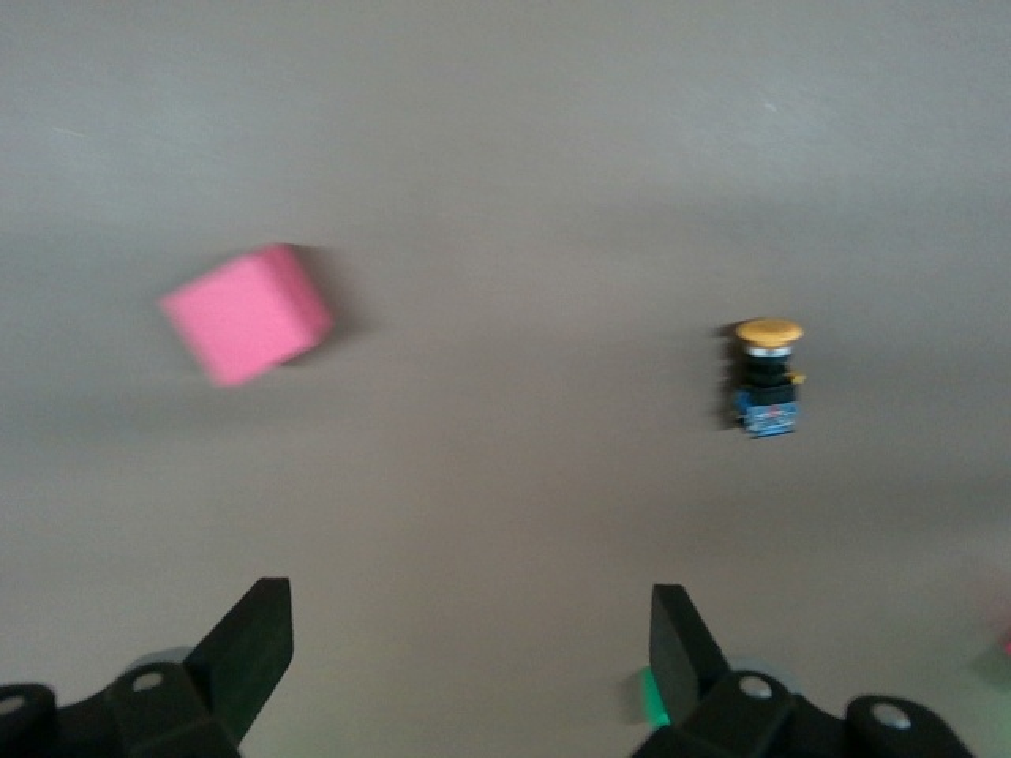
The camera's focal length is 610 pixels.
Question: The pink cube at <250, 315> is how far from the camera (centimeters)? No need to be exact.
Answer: about 35 centimeters

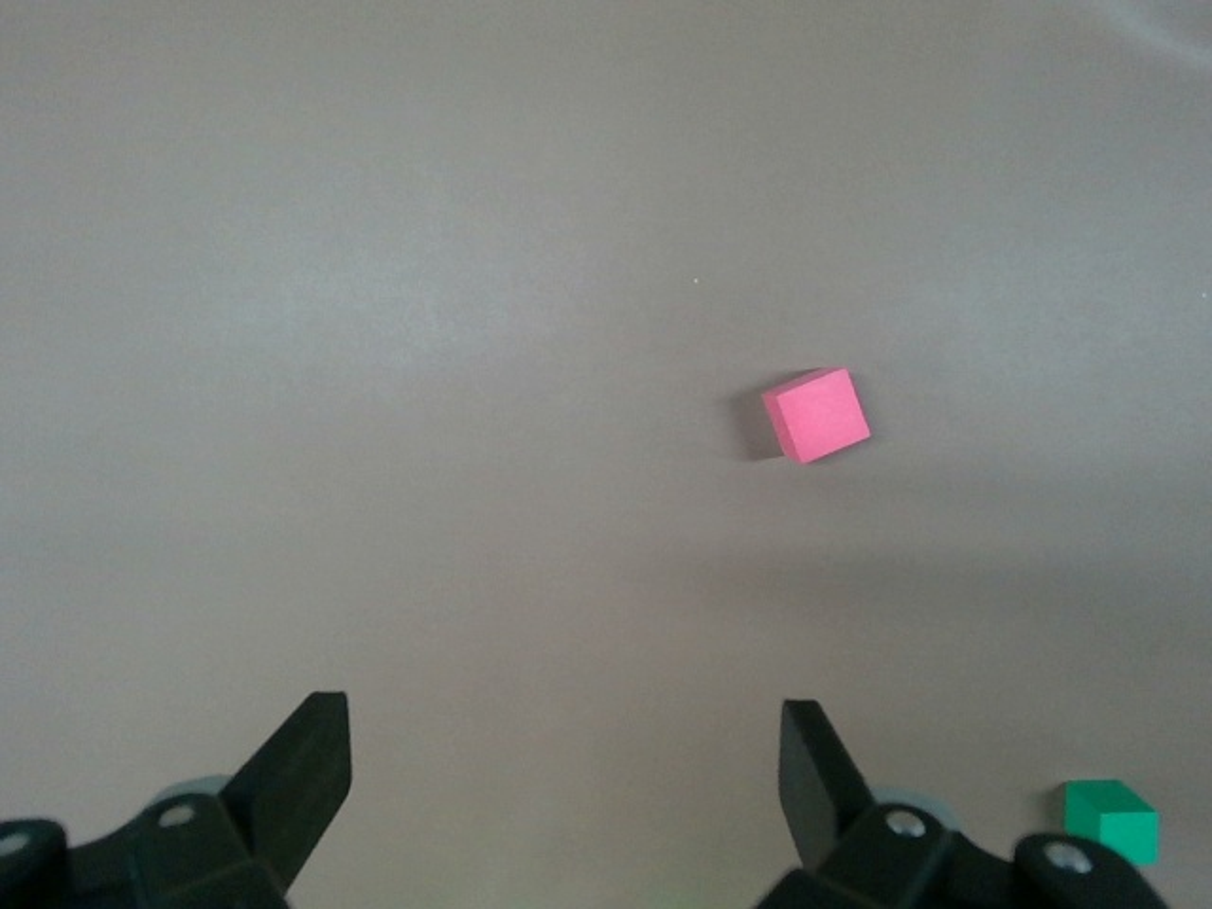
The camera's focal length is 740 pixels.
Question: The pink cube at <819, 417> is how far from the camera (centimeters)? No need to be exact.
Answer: about 58 centimeters

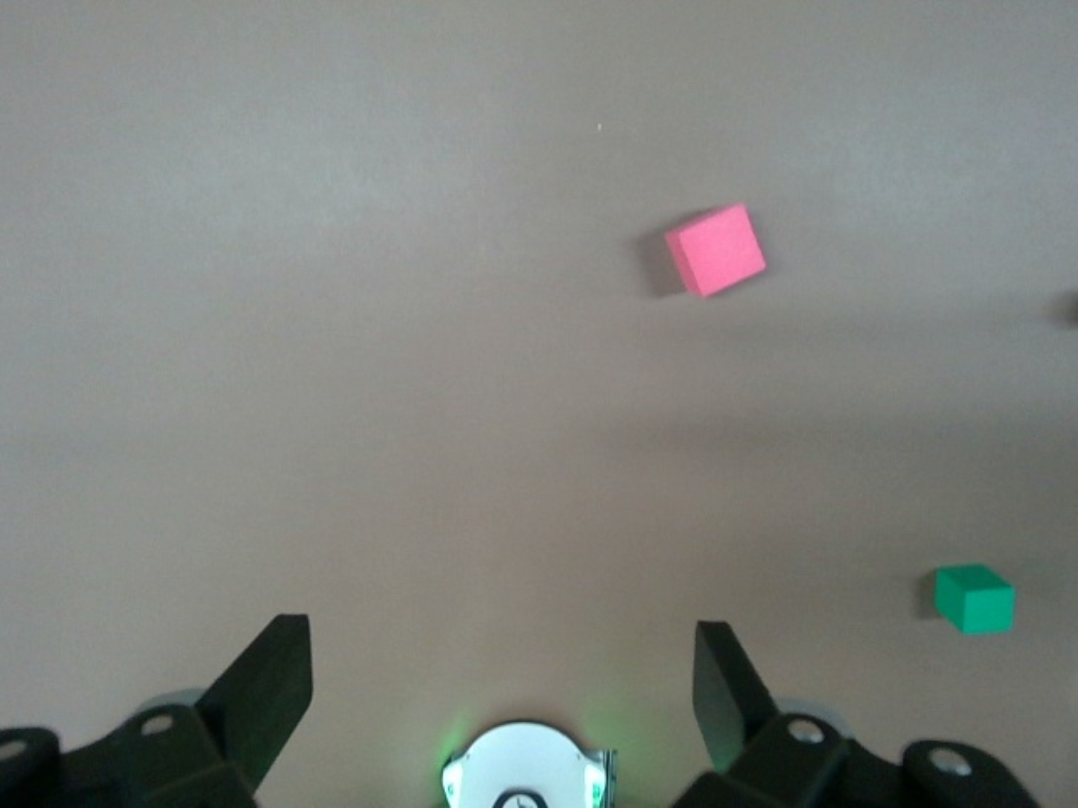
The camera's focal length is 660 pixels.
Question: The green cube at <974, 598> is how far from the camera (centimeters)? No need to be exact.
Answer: about 66 centimeters

